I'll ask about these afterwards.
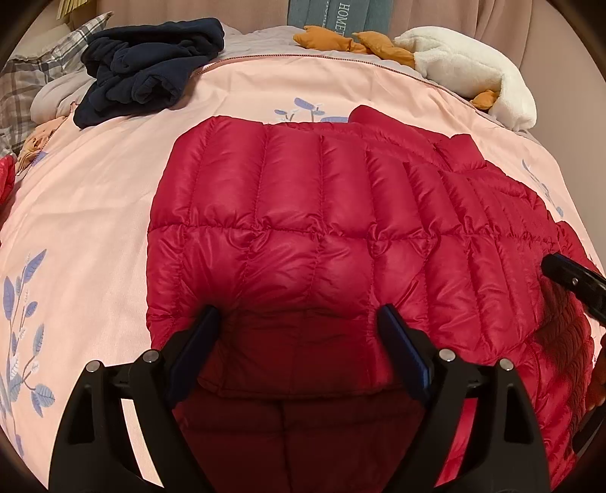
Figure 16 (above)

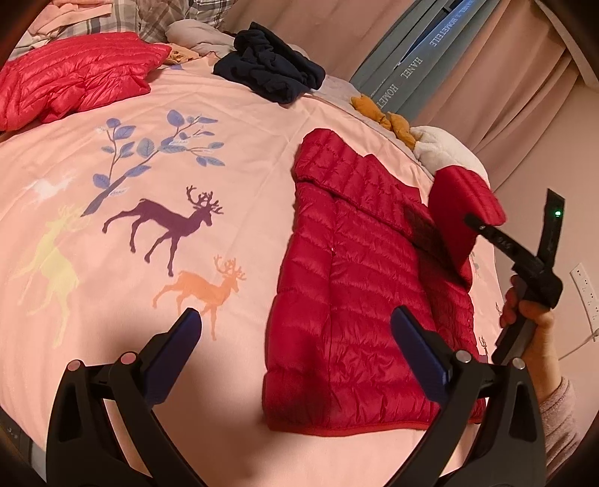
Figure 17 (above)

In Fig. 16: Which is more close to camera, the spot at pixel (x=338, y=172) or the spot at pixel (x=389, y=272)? spot at pixel (x=389, y=272)
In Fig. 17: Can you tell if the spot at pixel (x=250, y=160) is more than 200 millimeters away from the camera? Yes.
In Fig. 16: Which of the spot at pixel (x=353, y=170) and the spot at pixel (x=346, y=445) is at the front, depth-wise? spot at pixel (x=346, y=445)
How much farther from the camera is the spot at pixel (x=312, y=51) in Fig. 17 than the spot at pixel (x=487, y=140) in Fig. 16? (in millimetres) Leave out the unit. 679
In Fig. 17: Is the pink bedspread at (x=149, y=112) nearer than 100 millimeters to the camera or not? No.
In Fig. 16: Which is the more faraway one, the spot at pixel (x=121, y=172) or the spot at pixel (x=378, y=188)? spot at pixel (x=121, y=172)
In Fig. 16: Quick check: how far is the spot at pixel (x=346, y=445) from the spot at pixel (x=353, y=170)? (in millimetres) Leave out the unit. 144
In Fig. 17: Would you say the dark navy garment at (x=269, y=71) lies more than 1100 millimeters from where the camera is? No.
